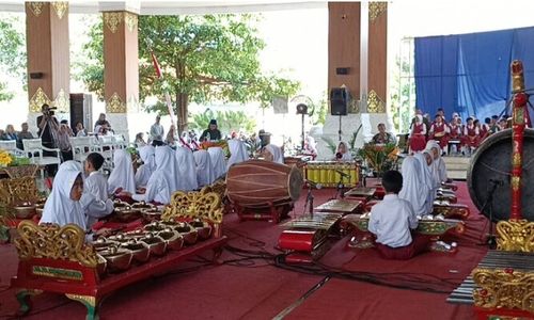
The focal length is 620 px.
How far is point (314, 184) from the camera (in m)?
10.63
